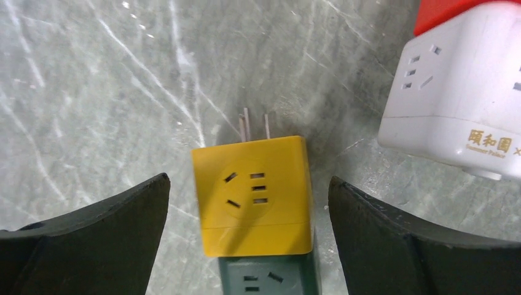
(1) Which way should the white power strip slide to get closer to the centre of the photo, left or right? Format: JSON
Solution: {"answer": "left"}
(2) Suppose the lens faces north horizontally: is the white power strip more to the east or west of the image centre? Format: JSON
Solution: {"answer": "east"}
